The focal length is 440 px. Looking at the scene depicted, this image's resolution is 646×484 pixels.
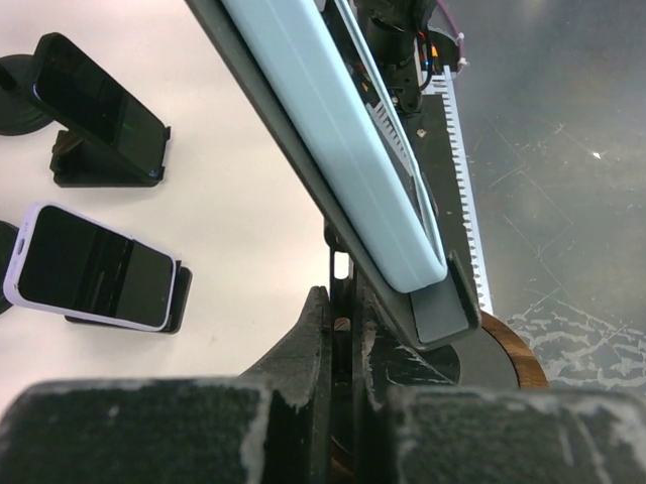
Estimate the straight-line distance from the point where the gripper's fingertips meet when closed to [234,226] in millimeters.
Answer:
359

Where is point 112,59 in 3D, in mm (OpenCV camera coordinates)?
(-270, -235, 575)

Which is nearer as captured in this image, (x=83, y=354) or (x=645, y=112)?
(x=83, y=354)

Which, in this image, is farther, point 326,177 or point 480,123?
point 480,123

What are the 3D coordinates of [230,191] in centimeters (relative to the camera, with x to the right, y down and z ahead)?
(-10.4, -5.8, 50.6)

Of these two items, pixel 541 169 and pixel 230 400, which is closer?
pixel 230 400

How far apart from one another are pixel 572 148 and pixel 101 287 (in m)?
0.542

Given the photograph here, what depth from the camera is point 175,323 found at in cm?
44.3

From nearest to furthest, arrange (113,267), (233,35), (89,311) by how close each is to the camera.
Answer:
(233,35), (89,311), (113,267)

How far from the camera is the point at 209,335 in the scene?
0.446m

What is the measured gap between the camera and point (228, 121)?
54.1 cm

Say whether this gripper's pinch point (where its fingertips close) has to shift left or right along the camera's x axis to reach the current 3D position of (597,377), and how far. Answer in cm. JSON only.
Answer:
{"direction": "right", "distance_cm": 27.3}

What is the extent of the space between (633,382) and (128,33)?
0.733m

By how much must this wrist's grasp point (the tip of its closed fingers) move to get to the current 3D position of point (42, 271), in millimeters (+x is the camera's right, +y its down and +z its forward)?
(-199, 1, 160)

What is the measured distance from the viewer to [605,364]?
430 millimetres

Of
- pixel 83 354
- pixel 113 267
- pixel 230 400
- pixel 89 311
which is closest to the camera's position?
pixel 230 400

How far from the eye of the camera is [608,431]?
3.1 cm

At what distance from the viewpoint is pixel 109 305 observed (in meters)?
0.361

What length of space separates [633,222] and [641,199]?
0.037 meters

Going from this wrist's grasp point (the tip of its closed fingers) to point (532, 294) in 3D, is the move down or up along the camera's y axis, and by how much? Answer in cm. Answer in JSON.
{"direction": "down", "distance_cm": 3.8}

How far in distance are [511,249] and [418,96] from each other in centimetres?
22.2

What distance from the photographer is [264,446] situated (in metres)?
0.034

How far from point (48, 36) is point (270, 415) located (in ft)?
1.498

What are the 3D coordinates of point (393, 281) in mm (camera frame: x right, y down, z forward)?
(14, 8, 88)

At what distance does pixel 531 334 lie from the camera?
442 millimetres

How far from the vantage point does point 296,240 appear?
0.484m
